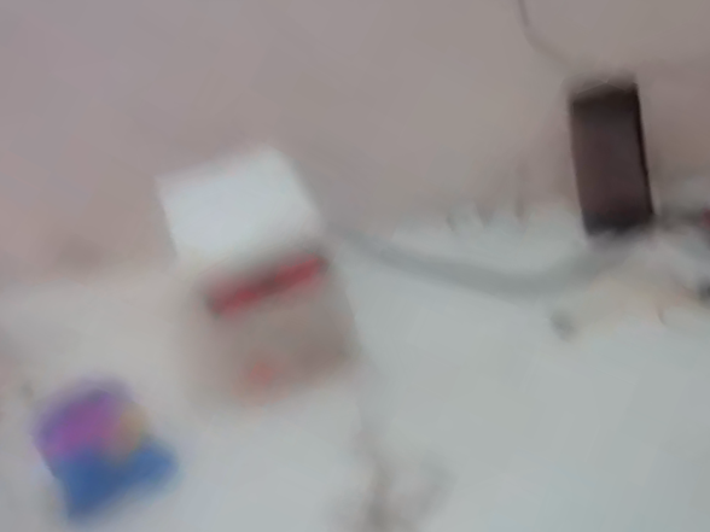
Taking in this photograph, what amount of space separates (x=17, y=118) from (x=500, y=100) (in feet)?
1.501

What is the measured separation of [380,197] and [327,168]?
63 millimetres

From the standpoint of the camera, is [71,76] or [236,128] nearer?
[71,76]

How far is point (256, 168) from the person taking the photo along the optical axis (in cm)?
76.5

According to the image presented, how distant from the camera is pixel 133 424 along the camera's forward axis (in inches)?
27.04

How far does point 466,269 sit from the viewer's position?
76.4 centimetres

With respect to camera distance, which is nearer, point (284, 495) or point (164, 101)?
point (284, 495)

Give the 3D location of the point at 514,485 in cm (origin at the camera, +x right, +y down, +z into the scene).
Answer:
(14.1, 19.3, 65.6)

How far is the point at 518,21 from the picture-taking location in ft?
2.390

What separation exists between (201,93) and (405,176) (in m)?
0.219

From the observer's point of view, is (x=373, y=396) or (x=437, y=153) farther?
(x=437, y=153)

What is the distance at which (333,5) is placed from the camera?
726 millimetres

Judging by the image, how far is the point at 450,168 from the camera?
78.9cm

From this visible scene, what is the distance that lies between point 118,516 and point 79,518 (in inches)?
1.25

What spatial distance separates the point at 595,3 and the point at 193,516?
0.601 meters

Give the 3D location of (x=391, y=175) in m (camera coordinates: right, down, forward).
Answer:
(0.039, -0.095, 0.782)

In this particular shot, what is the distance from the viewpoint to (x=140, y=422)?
688mm

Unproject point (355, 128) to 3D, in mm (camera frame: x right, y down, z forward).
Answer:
(1, -141, 770)

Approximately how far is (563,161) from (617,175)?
0.192ft

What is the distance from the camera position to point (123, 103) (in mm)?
695

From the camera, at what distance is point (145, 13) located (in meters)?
0.674
